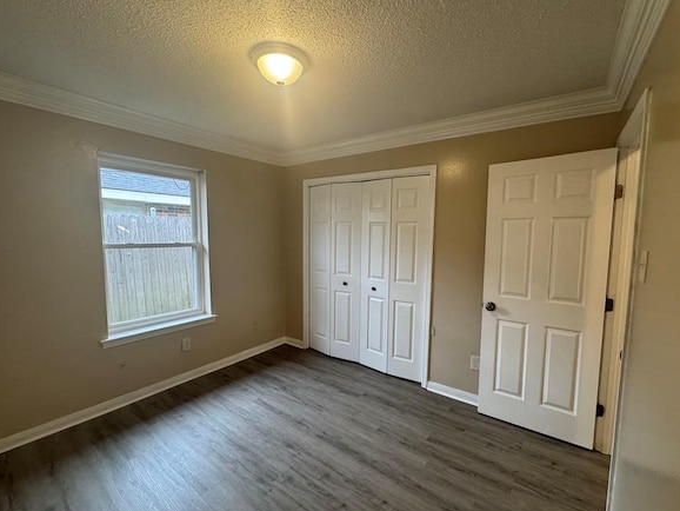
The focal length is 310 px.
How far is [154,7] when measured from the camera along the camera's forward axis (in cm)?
139

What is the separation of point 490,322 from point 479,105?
166 cm

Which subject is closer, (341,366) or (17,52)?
(17,52)

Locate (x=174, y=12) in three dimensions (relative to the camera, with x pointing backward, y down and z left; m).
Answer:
(-1.42, -1.07, 0.72)

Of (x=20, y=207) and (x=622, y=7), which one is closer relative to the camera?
(x=622, y=7)

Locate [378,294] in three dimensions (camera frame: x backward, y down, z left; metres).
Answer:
(-3.21, 0.42, -0.41)

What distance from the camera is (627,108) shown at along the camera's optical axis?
70.2 inches

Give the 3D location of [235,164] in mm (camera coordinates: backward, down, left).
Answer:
(-3383, -972, 1106)

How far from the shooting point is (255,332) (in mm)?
3687

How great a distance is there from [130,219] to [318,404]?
2.26 meters

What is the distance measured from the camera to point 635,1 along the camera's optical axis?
1212 millimetres

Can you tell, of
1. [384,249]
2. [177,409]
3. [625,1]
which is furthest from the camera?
[384,249]

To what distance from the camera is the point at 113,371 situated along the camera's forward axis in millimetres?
2566

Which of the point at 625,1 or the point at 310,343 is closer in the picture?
the point at 625,1

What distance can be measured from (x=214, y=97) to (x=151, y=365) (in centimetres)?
232

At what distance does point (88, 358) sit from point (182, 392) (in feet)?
2.57

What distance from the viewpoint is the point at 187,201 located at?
3126mm

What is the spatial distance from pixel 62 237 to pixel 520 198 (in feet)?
10.9

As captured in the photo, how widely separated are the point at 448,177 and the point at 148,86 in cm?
232

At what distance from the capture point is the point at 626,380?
1288 millimetres

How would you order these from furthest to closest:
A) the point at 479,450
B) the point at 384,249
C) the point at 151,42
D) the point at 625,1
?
the point at 384,249, the point at 479,450, the point at 151,42, the point at 625,1

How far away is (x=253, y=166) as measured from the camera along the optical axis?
3550 mm

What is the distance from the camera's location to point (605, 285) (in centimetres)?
193
